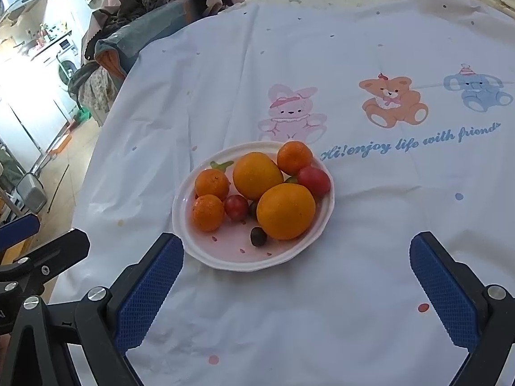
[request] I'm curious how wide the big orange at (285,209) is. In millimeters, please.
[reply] 61 millimeters
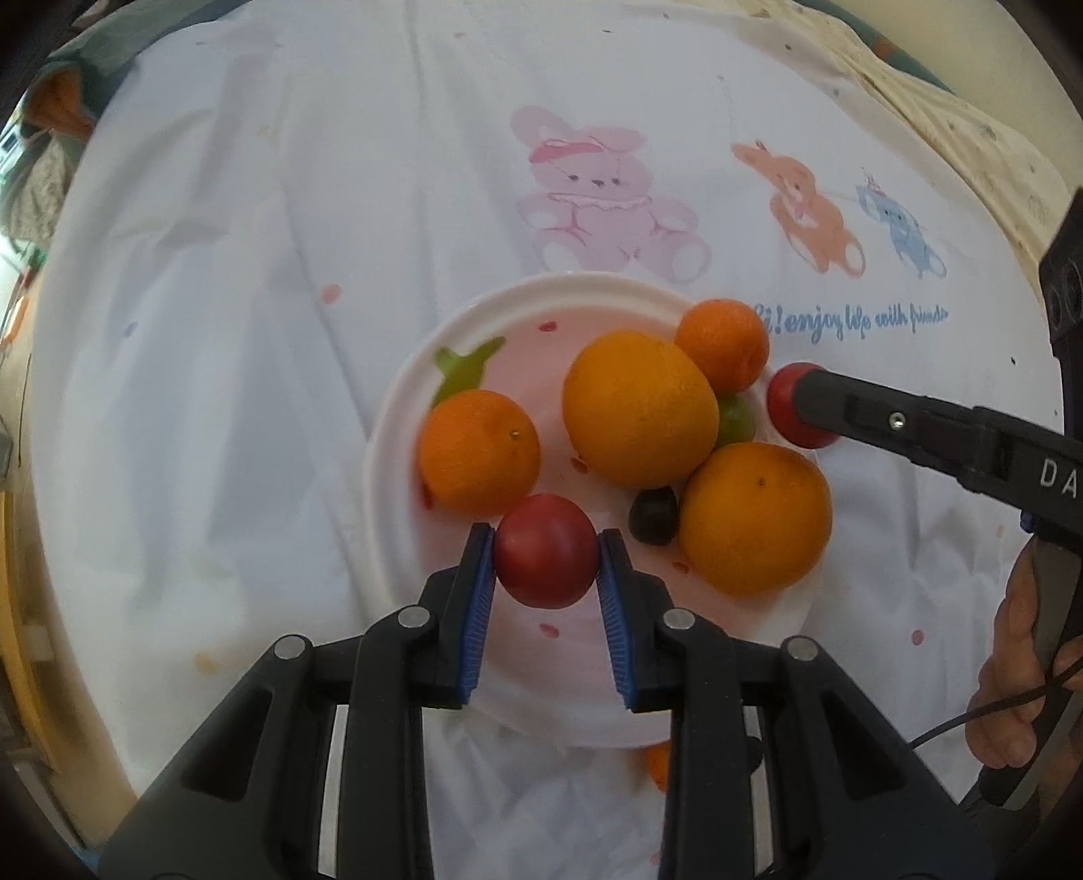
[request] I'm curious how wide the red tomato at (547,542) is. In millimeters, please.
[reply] 28 millimeters
